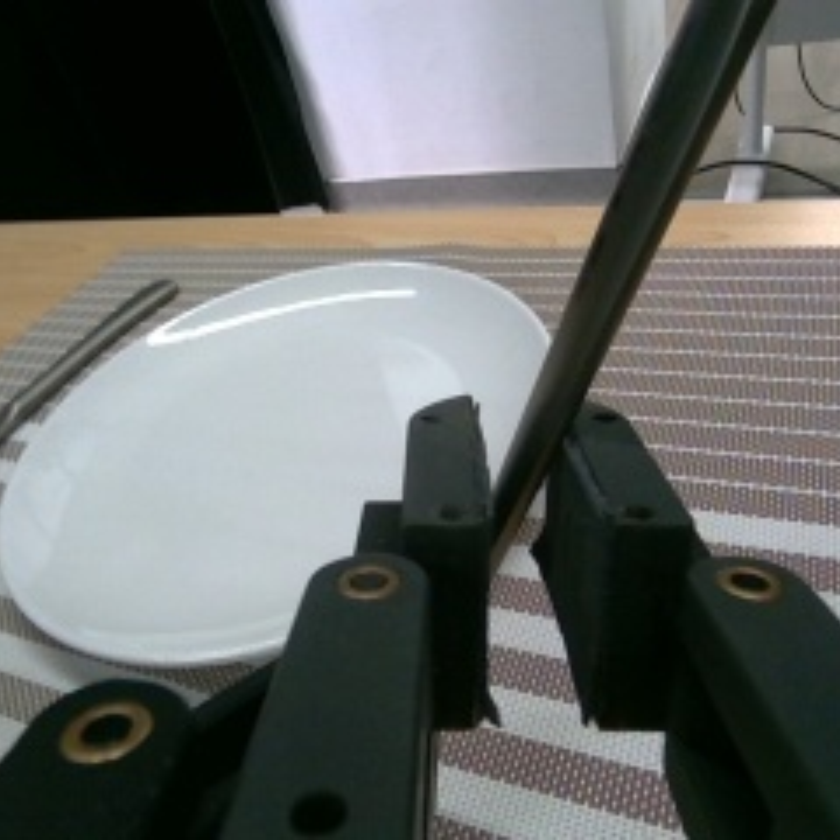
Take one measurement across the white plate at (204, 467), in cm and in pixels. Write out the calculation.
Actual size ≈ 19.6 cm
Opposite edges: (46, 628), (467, 274)
Size in pixels = √((467 - 46)² + (628 - 274)²) = 550 px
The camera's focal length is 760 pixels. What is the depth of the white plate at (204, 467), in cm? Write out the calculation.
Depth = focal length × actual size / size in pixels = 760 × 19.6 / 550 = 27.1 cm
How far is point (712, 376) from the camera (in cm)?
26.2
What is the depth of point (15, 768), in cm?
5.3
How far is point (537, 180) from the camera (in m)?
1.761
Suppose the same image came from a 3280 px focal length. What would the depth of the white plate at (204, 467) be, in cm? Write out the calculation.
Depth = focal length × actual size / size in pixels = 3280 × 19.6 / 550 = 116.9 cm
